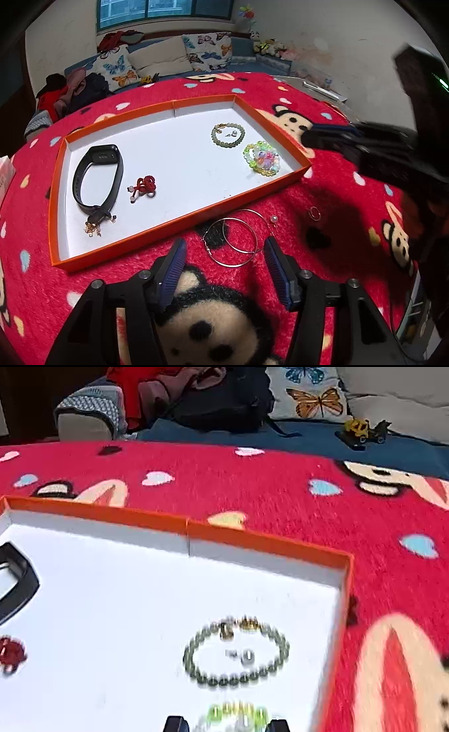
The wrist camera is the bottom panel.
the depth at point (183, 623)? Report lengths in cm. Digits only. 24.6
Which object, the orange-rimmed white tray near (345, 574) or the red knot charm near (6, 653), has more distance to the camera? orange-rimmed white tray
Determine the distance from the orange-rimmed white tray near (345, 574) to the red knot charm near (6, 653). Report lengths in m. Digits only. 0.224
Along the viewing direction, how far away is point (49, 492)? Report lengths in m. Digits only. 0.400
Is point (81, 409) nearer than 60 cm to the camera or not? no
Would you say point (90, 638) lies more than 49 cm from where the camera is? no
